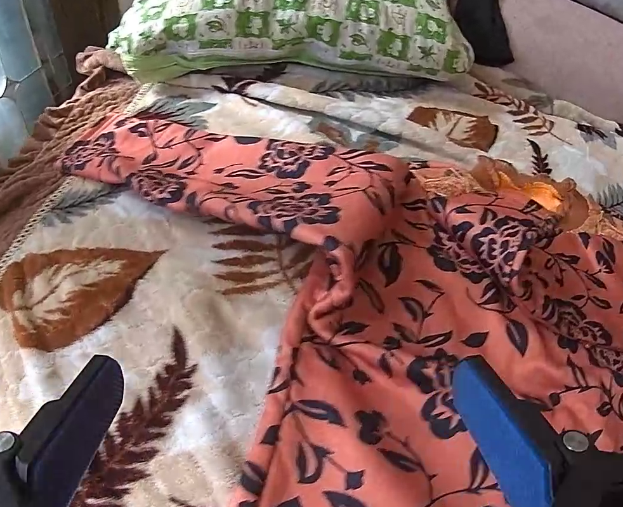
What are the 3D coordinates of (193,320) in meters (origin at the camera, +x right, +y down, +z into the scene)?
(-0.082, 0.047, 0.262)

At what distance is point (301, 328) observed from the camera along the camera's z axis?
24.8 centimetres

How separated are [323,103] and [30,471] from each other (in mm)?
453

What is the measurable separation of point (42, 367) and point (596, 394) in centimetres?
41.5

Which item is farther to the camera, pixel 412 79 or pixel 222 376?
pixel 412 79

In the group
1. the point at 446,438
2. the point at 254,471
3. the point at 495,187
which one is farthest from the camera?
the point at 495,187

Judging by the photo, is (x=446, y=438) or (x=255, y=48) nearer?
(x=446, y=438)

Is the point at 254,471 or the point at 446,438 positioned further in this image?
the point at 446,438

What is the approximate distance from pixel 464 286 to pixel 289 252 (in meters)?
0.143

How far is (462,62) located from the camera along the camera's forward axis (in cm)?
46.1

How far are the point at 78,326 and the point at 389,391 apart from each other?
227 millimetres

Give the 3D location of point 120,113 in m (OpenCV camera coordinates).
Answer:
(-0.259, -0.192, 0.461)

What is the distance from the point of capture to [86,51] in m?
0.528

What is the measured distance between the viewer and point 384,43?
0.447 metres

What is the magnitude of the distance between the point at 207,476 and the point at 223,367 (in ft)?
0.239

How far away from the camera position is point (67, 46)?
2.368 ft

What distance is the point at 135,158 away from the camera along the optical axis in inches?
14.92

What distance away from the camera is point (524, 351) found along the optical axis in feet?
0.820

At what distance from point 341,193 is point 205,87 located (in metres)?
0.318

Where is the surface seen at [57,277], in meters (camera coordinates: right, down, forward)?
(-0.211, 0.021, 0.275)

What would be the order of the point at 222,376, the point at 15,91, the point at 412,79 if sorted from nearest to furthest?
the point at 222,376, the point at 412,79, the point at 15,91

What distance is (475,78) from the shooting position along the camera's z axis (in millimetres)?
547

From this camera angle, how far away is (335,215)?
0.255 metres
